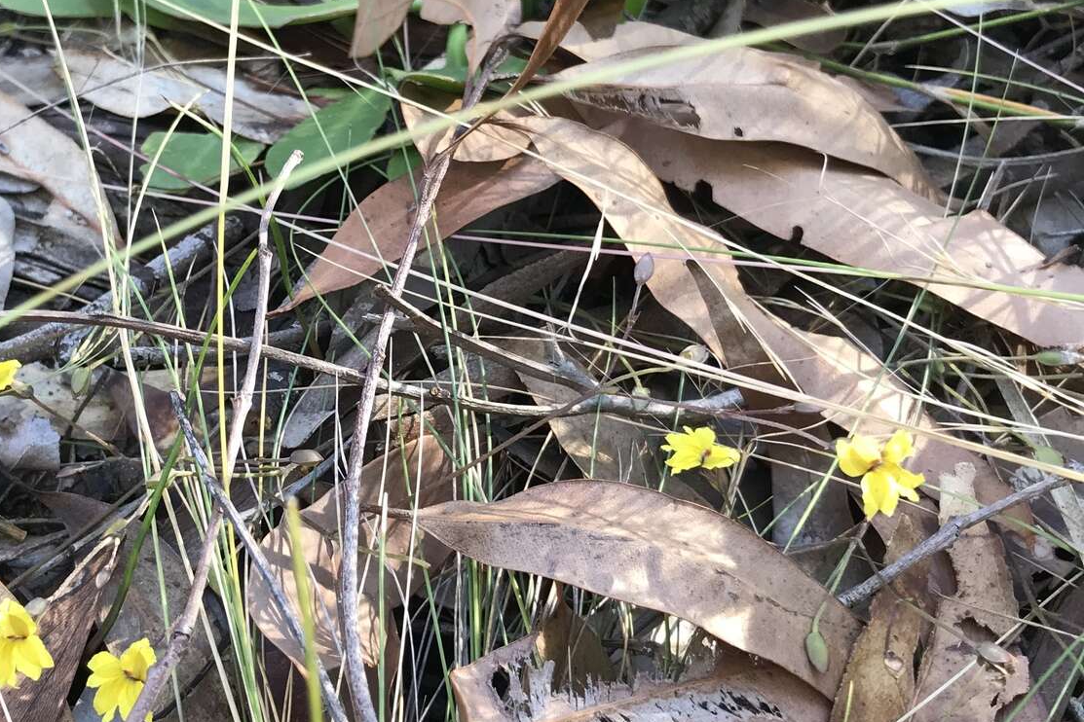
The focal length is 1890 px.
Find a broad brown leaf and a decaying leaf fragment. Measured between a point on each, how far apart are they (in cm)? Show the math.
Broad brown leaf: at (657, 566), depth: about 41.7 cm
Decaying leaf fragment: at (617, 721), depth: about 40.3 cm
Gap across the image: about 3.3 cm
Depth gap = 41.7 - 40.3 = 1.4 cm
Distance = sqrt(gap across the image^2 + depth gap^2) = sqrt(3.3^2 + 1.4^2) = 3.6 cm
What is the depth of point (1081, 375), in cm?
46.0
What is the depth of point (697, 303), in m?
0.474
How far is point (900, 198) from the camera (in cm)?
49.5
